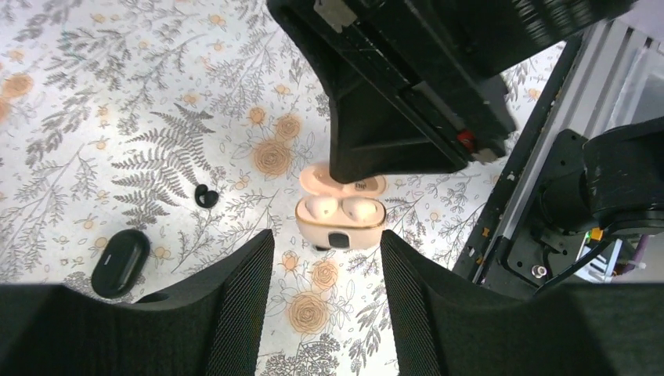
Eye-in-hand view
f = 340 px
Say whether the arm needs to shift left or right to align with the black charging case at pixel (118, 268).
left
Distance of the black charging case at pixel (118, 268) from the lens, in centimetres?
31
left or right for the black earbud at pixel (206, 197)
left
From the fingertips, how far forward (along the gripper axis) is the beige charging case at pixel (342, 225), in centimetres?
3
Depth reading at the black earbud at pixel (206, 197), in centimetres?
36
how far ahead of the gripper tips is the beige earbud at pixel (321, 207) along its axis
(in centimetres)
4
